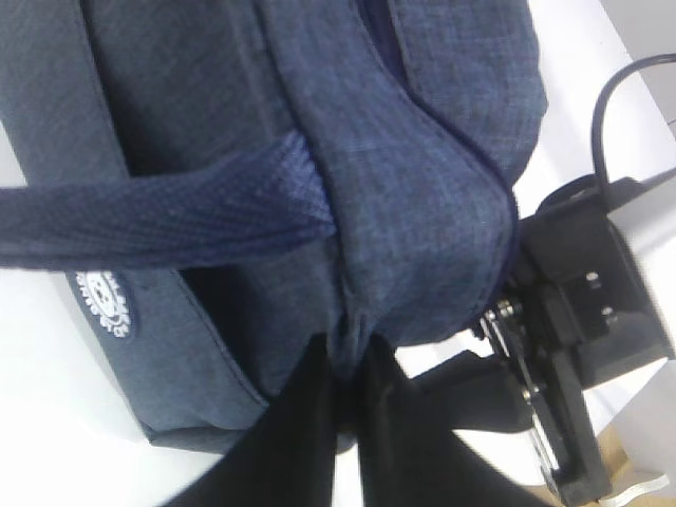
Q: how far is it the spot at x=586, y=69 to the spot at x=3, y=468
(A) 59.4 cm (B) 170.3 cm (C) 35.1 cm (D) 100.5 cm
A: (A) 59.4 cm
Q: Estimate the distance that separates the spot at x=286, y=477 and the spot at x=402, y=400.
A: 2.7 cm.
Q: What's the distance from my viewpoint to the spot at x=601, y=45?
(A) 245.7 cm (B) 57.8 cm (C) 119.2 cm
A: (B) 57.8 cm
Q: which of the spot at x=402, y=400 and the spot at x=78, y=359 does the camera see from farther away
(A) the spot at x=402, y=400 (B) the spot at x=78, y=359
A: (B) the spot at x=78, y=359
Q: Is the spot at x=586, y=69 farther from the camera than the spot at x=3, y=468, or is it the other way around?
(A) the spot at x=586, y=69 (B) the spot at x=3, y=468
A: (A) the spot at x=586, y=69
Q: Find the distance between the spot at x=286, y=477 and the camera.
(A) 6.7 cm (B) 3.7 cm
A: (A) 6.7 cm
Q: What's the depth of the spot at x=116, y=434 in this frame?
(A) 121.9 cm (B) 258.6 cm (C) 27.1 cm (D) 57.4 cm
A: (C) 27.1 cm
